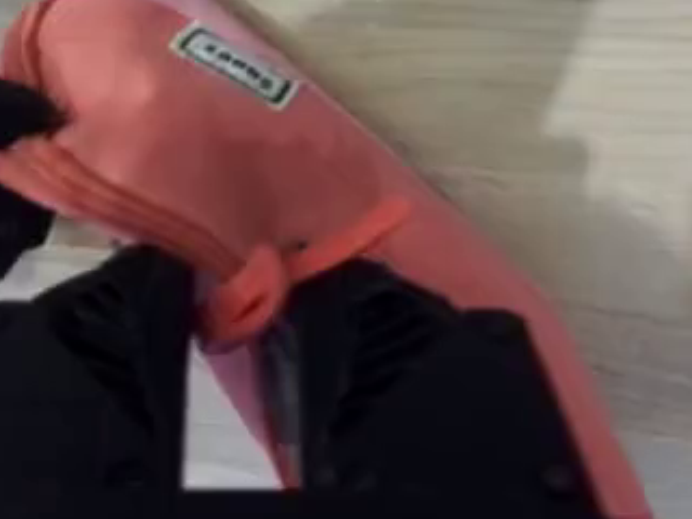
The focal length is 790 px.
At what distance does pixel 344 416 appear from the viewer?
0.145 meters

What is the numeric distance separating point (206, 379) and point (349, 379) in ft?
0.574

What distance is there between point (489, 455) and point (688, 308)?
17.5 centimetres

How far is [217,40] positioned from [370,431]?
136mm

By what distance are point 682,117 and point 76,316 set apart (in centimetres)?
19.6

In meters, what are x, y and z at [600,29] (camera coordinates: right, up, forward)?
(0.077, 0.072, 0.252)

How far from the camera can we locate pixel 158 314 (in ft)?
0.544

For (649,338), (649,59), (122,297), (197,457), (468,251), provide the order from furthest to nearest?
(197,457)
(649,338)
(649,59)
(468,251)
(122,297)

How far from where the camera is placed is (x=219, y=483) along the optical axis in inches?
13.25

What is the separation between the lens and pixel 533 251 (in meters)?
0.282

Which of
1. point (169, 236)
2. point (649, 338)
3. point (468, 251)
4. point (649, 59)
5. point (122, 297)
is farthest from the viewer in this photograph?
point (649, 338)

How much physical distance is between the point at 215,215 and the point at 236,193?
0.011 meters

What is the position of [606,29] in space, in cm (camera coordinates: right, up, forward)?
(7.9, 7.1, 25.2)

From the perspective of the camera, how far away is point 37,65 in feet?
0.701

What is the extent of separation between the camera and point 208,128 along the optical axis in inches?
8.10

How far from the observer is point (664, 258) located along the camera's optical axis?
0.911 ft

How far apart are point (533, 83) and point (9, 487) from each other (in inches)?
7.92

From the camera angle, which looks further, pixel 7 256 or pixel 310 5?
pixel 310 5

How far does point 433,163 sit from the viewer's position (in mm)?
274

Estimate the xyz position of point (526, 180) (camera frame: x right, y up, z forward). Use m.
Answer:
(0.059, 0.027, 0.272)

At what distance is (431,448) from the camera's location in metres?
0.135

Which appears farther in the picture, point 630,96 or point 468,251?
point 630,96
